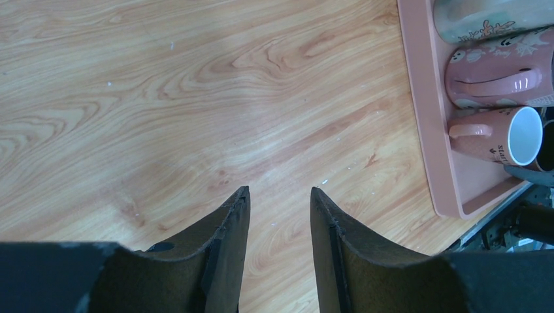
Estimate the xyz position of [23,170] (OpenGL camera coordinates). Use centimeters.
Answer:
(-20.8, -0.9, -22.5)

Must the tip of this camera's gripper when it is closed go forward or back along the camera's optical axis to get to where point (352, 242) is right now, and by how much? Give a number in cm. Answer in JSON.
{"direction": "back", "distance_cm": 6.9}

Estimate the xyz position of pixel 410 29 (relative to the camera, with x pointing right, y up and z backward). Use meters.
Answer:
(0.163, 0.166, -0.356)

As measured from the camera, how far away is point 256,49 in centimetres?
29.2

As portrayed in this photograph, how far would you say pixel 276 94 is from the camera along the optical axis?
30.7 cm

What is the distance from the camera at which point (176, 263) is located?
1.69 inches

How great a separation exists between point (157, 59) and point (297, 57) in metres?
0.144

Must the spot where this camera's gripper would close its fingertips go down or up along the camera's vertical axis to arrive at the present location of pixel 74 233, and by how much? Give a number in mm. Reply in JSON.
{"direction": "down", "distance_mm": 47}

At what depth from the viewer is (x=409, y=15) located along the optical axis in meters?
0.352

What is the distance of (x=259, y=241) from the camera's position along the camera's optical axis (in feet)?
1.040

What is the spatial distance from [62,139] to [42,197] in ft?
0.167

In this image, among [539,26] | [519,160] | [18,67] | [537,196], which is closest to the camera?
[18,67]

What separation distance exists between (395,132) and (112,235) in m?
0.349

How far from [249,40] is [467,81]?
0.270m

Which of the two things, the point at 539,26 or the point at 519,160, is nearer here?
the point at 539,26

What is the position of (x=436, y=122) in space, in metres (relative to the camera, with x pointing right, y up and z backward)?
(0.204, 0.049, -0.371)

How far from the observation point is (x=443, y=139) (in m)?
0.371

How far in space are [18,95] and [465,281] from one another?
11.88 inches

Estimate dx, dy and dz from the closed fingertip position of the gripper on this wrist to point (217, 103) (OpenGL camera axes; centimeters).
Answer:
(-6.3, 7.3, -13.3)

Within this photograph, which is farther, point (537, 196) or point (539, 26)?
point (537, 196)

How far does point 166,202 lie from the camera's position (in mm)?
272

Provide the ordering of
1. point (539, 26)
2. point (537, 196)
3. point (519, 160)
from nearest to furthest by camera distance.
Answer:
point (539, 26) < point (519, 160) < point (537, 196)

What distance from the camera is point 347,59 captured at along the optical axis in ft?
1.111

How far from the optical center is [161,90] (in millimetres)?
260

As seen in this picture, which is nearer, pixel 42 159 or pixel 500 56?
pixel 42 159

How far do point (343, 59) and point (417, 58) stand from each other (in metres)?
0.105

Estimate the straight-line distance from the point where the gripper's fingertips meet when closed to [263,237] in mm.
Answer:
184
